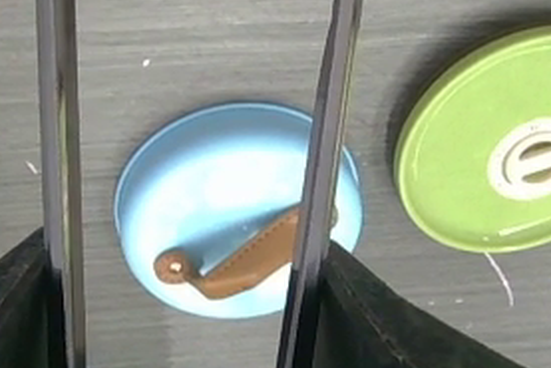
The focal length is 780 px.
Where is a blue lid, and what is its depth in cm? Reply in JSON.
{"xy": [217, 176], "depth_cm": 31.6}
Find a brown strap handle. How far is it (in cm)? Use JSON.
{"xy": [269, 249], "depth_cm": 32.8}
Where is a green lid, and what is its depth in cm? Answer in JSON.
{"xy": [536, 132], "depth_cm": 33.3}
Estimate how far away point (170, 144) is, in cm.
31.9
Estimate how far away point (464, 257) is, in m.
0.389
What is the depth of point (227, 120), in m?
0.317
